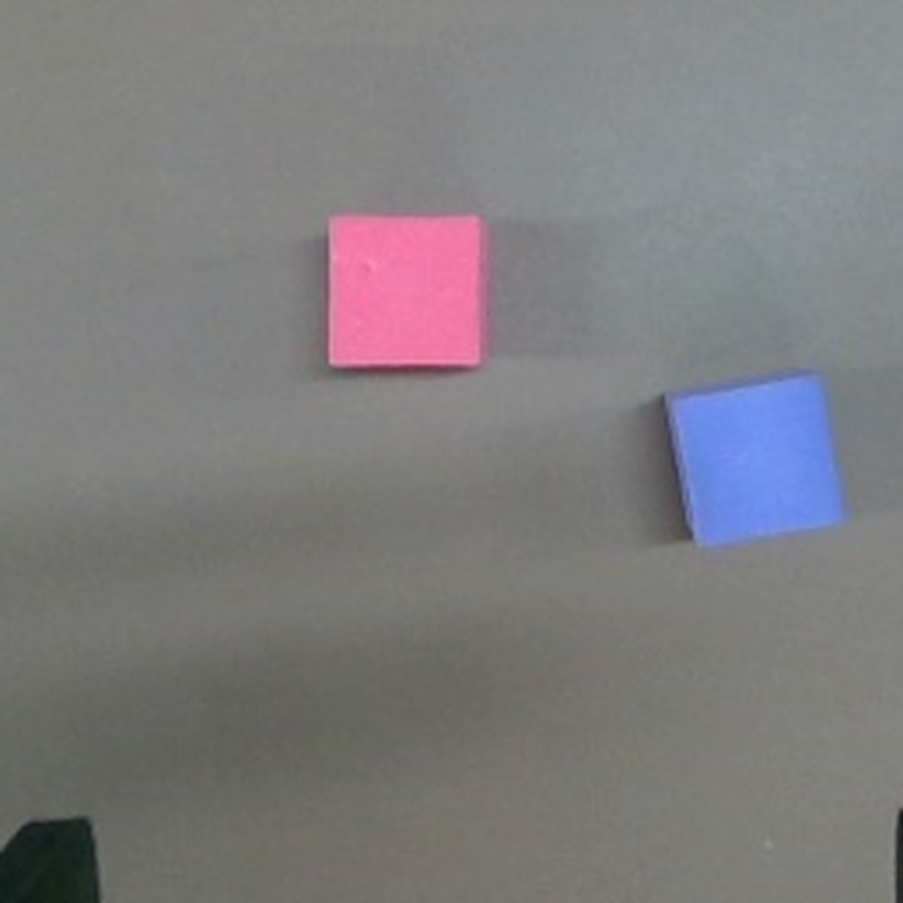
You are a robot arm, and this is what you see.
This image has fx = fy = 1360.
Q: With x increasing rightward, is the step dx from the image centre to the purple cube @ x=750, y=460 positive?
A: yes
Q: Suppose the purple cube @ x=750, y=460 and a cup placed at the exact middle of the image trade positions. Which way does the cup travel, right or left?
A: right
